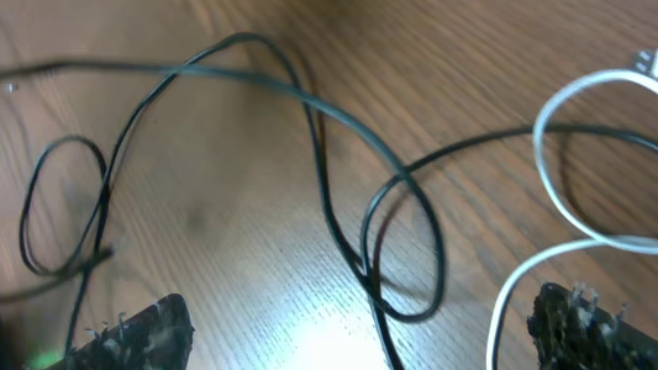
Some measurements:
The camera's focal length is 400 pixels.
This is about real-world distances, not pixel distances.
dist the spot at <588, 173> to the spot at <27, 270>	0.511 meters.
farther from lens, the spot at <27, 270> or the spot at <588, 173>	The spot at <27, 270>.
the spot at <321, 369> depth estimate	0.258 meters.
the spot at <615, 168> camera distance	0.199 meters.
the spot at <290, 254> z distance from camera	0.282 meters.
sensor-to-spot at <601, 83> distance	0.209 meters.
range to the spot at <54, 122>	0.452 meters.
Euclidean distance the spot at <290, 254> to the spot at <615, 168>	0.203 meters.
